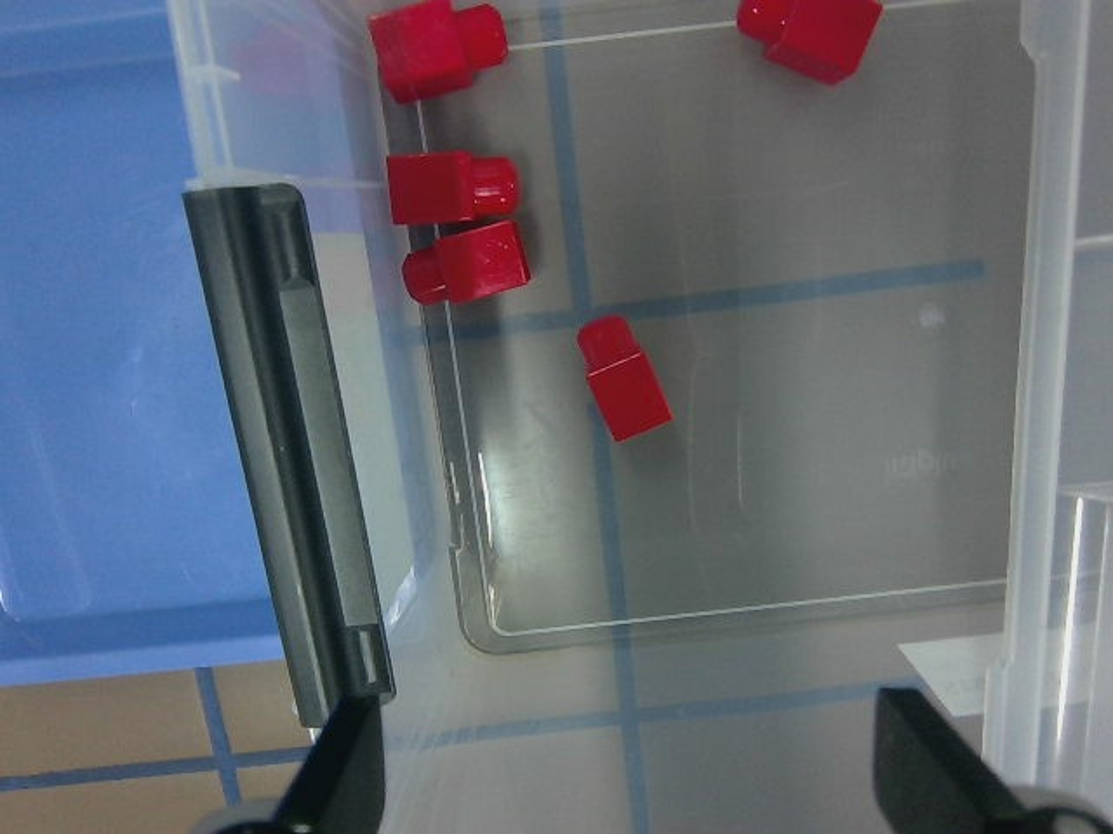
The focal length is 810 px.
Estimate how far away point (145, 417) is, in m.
0.428
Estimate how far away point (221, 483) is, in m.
0.437
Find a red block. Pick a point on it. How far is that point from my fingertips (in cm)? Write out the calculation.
Where the fingertips would meet: at (623, 709), depth ~ 16.0 cm
Red block: at (623, 383), depth ~ 38.7 cm
Ahead = object depth - fingertip depth = 38.7 - 16.0 = 22.7 cm
Right of the fingertips ~ 1.7 cm
Down from the fingertips ~ -7.5 cm
Distance = sqrt(ahead**2 + right**2 + down**2) = sqrt(22.7**2 + 1.7**2 + (-7.5)**2) = 24.0 cm
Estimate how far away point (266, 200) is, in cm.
24.1
